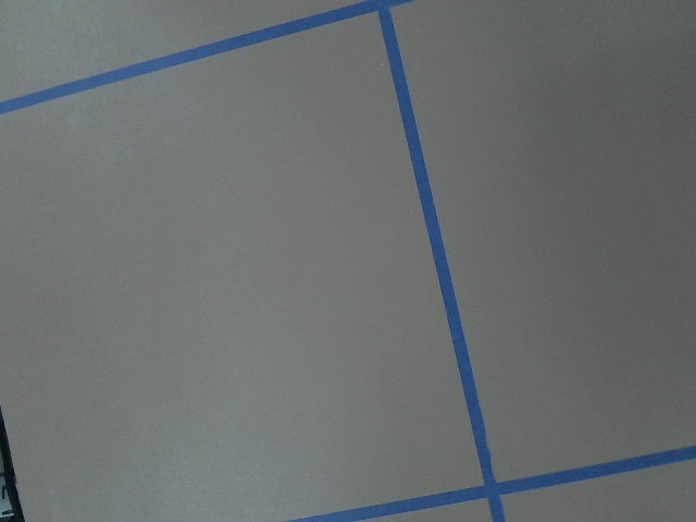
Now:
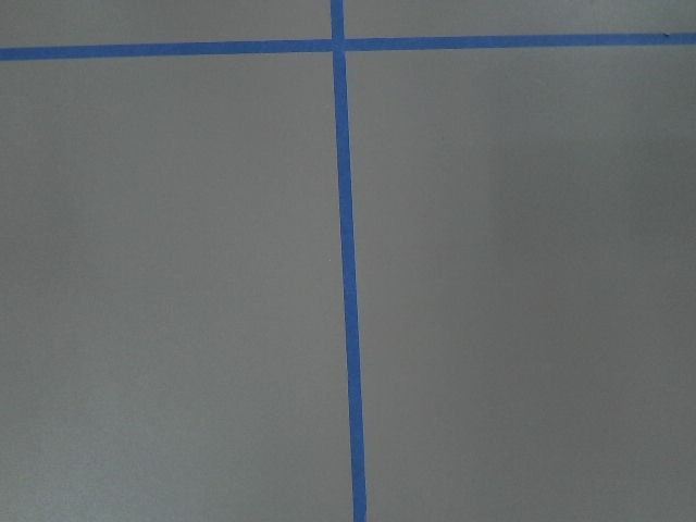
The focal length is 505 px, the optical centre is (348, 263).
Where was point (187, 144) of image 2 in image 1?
[261, 129]
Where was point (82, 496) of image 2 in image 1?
[233, 454]
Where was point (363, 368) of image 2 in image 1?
[460, 305]
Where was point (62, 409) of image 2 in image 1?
[202, 383]
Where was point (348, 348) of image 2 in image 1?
[443, 289]
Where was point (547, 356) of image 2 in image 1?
[641, 264]
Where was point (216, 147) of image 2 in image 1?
[287, 126]
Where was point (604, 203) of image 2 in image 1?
[678, 101]
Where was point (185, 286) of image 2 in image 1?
[284, 259]
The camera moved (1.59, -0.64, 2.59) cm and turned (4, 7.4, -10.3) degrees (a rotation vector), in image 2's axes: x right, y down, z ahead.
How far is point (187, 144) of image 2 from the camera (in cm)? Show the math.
In image 1: (261, 129)
Lens distortion: small
Without the rotation = (261, 129) rotated by (-4, -7.4, 10.3) degrees = (217, 143)
Shift in x = 217 - 187 = 30 px
Pixels from centre = 217 - 348 = -131 px
Depth = (focal length × move right - pixels from centre × move ahead) / shift = (505 × 1.59 - (-131) × 2.59) / 30 = (802.95 - (-339.29)) / 30 = 1142.24 / 30 = 38.1 cm
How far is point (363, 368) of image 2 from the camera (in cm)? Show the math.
In image 1: (460, 305)
Lens distortion: small
Without the rotation = (460, 305) rotated by (-4, -7.4, 10.3) degrees = (382, 353)
Shift in x = 382 - 363 = 19 px
Pixels from centre = 382 - 348 = 34 px
Depth = (focal length × move right - pixels from centre × move ahead) / shift = (505 × 1.59 - 34 × 2.59) / 19 = (802.95 - 88.06) / 19 = 714.89 / 19 = 37.6 cm
